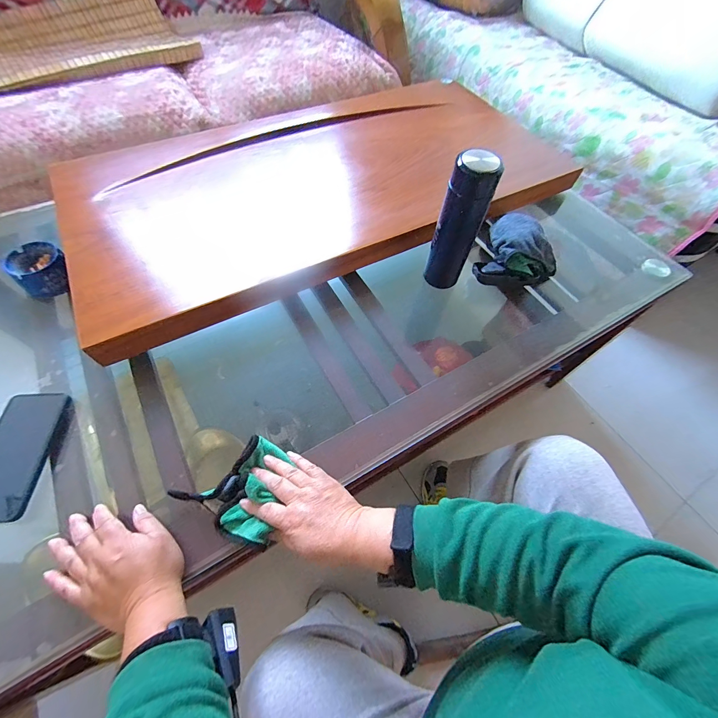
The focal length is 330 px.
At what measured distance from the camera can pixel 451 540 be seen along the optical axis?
29.9 cm

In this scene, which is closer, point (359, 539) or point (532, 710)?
point (532, 710)

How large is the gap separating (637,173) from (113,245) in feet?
3.943

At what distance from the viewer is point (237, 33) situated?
1.130m

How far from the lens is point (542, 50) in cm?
106.2

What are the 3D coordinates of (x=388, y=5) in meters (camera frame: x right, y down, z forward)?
(0.090, -1.088, 1.009)

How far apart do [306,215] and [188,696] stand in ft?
2.180

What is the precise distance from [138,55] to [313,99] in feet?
1.685

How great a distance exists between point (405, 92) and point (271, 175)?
0.438m

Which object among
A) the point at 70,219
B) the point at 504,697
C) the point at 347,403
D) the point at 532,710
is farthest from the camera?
the point at 70,219

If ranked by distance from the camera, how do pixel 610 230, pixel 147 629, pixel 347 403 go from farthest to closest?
pixel 610 230 → pixel 347 403 → pixel 147 629

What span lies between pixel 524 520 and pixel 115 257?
0.638 metres

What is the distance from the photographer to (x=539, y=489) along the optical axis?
1.542ft

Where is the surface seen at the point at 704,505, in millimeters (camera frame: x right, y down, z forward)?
(1093, 464, 1036)

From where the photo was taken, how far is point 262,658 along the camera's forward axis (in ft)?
1.223

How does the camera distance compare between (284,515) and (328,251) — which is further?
(328,251)

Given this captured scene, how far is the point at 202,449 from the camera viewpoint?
1.950 ft

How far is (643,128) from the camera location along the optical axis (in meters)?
0.841

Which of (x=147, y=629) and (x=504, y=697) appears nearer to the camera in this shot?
(x=504, y=697)

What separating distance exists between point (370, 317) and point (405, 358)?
0.338ft

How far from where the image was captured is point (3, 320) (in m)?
0.610

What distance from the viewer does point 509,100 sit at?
1.033 m

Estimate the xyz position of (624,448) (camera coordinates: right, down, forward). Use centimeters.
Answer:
(71.3, 24.1, 88.1)
